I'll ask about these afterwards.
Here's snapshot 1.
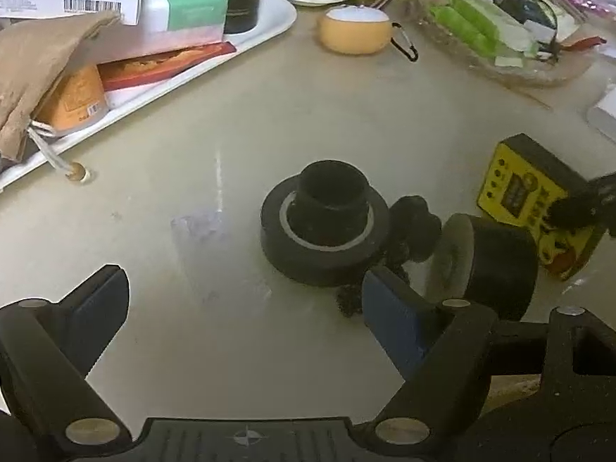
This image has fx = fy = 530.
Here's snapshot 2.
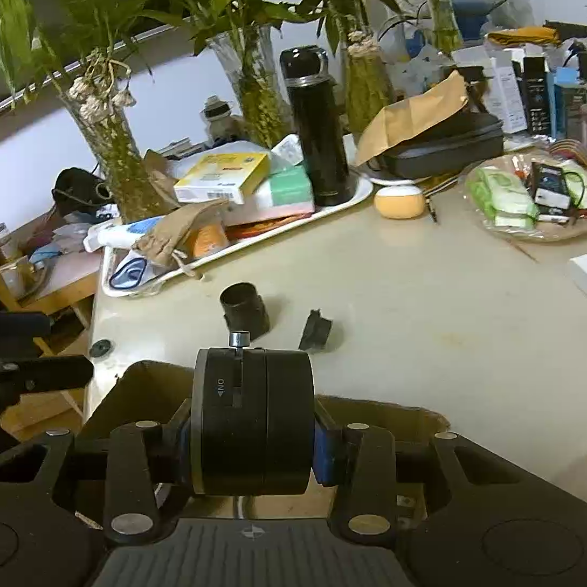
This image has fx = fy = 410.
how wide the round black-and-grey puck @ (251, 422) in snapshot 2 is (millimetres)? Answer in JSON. {"estimate_mm": 34}
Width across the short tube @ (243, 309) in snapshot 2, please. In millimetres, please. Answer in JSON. {"estimate_mm": 41}
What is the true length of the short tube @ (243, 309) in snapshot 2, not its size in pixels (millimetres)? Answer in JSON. {"estimate_mm": 60}
